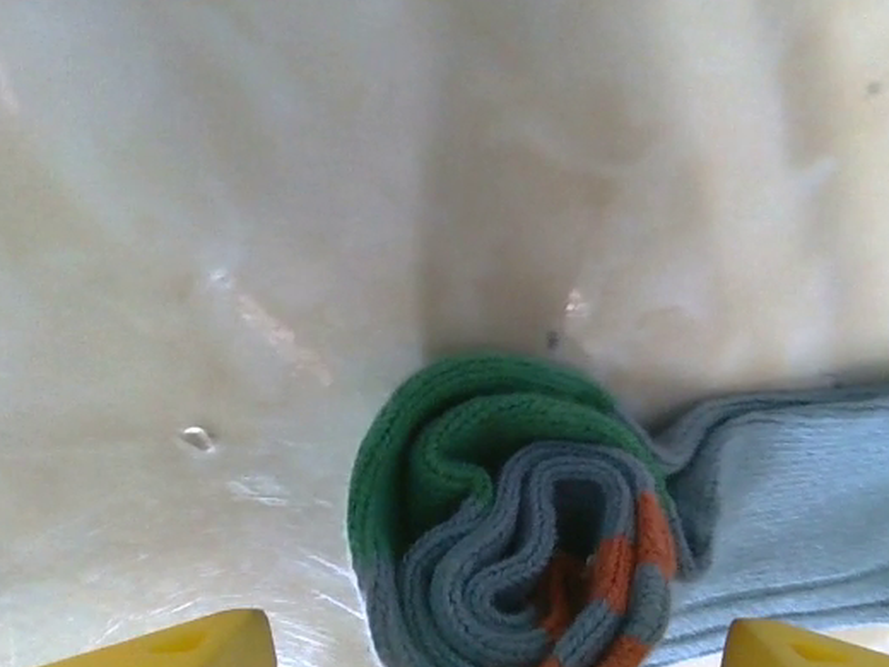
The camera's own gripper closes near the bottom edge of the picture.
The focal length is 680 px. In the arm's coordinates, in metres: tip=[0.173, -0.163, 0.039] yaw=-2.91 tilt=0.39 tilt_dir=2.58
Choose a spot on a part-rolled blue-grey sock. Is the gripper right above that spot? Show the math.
Part-rolled blue-grey sock: at (522, 604)
Going straight down, the gripper lands at: (450, 491)
Offset right in the image ≈ 0.003 m
Offset up in the image ≈ 0.009 m, after correcting for the viewing angle (in raw pixels, the point is below the landing spot)
Image right, in the arm's axes = (cos(yaw), sin(yaw)) = (cos(-2.91), sin(-2.91)) = (-0.973, -0.230)
Image up, in the arm's axes = (-sin(yaw), cos(yaw)) = (0.230, -0.973)
Move = offset right × image right + offset up × image up = 0.003 × (-0.973, -0.230) + 0.009 × (0.230, -0.973) = (-0.001, -0.009) m
New position = tip + move = (0.173, -0.163) + (-0.001, -0.009) = (0.172, -0.172) m
Distance to move = √((-0.001)² + (-0.009)²) = 0.009 m
Lined up (within 0.02 m)? 0.009 < 0.02, so yes
